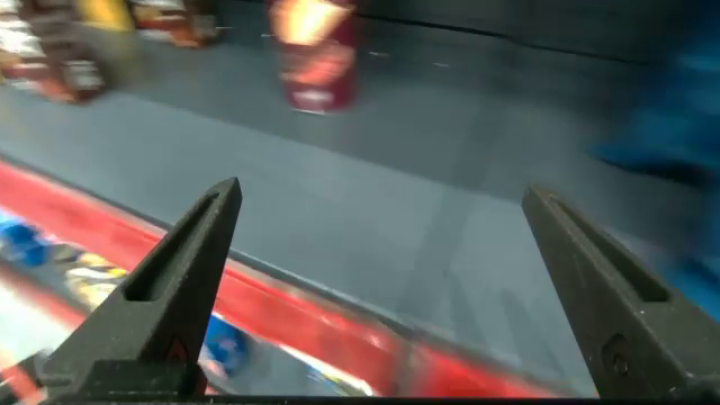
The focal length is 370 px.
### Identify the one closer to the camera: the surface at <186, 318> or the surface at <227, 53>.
The surface at <186, 318>

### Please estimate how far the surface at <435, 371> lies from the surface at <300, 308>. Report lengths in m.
0.095 m

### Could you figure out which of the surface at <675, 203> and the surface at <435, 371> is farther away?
The surface at <675, 203>

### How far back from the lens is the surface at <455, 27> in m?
0.415 m

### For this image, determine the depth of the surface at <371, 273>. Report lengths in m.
0.230 m

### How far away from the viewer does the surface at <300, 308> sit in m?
0.245 m

